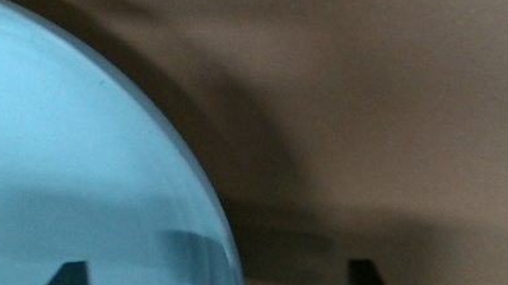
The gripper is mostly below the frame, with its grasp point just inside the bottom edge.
I'm teleoperating. How do I nudge the gripper in its own frame to get to the light blue plate located at (4, 154), in cm? 7.5 cm left, then 3.7 cm up, then 1.1 cm forward.
